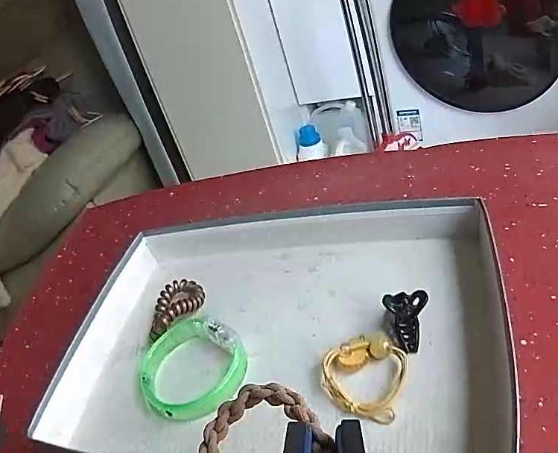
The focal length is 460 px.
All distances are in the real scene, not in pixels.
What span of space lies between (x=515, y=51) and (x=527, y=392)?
3.754ft

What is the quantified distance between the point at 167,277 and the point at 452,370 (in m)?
0.254

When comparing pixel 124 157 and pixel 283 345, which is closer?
pixel 283 345

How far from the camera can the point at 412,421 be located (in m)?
0.221

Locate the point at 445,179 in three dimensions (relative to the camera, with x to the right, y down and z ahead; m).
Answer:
(0.150, -0.047, 0.401)

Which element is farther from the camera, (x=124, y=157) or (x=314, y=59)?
(x=314, y=59)

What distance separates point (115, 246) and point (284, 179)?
0.196 metres

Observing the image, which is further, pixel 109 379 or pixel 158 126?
pixel 158 126

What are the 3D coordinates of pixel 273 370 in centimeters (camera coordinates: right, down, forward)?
(-0.4, 8.9, 27.6)

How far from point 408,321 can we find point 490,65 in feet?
3.634

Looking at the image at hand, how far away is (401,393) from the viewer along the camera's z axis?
23.7cm

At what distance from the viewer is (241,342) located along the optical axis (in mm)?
301

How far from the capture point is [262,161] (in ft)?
3.857

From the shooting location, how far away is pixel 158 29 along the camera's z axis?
0.993 metres

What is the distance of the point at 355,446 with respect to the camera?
0.094m

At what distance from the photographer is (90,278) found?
449 mm

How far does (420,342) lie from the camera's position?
262 mm

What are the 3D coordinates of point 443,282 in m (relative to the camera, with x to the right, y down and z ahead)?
(0.112, 0.035, 0.297)

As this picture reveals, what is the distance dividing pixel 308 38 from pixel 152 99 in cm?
46.8

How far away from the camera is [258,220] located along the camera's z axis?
36.9cm

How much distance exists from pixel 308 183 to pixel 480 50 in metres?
0.928

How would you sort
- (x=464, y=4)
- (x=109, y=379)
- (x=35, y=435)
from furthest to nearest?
(x=464, y=4) > (x=109, y=379) > (x=35, y=435)

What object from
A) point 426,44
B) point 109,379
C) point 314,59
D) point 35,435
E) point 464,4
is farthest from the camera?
point 314,59
